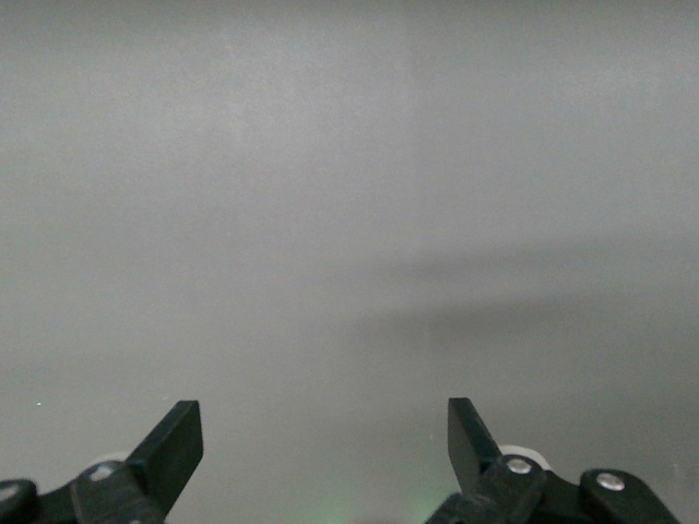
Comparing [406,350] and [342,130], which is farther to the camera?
[406,350]

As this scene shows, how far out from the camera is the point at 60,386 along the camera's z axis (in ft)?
1.971

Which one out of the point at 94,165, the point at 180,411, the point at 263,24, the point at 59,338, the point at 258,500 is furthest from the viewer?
the point at 258,500

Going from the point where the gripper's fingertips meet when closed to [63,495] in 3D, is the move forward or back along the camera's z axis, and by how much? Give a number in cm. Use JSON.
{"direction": "back", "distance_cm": 5.8}

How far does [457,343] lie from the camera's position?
57.3 cm

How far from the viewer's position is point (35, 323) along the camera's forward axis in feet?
1.901

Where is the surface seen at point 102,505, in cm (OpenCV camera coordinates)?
(-5.6, 5.3, 9.3)

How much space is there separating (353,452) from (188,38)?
1.922 feet

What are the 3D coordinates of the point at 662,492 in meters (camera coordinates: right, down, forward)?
(0.454, 0.332, 0.617)

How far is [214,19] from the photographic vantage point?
0.489 meters

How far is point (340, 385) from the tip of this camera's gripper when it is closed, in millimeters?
439

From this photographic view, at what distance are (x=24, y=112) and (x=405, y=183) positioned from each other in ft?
1.568

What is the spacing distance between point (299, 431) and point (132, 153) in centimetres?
43.7

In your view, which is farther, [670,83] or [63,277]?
[63,277]

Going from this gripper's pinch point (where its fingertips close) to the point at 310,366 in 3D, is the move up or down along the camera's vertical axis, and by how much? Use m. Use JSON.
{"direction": "down", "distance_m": 0.075}

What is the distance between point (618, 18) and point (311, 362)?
561 mm

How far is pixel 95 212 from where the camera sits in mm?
543

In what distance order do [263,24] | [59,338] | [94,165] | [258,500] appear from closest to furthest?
1. [263,24]
2. [94,165]
3. [59,338]
4. [258,500]

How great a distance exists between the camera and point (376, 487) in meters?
0.627

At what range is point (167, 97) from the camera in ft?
1.674

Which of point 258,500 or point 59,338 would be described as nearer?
point 59,338

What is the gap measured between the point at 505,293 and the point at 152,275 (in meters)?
0.468

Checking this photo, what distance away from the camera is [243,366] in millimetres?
588

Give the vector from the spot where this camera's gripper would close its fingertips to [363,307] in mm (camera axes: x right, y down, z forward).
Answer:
(24, -8, 400)

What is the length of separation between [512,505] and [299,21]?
529 mm

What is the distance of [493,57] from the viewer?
0.492 metres

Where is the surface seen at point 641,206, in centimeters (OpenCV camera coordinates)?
(36.3, -7.5, 52.7)
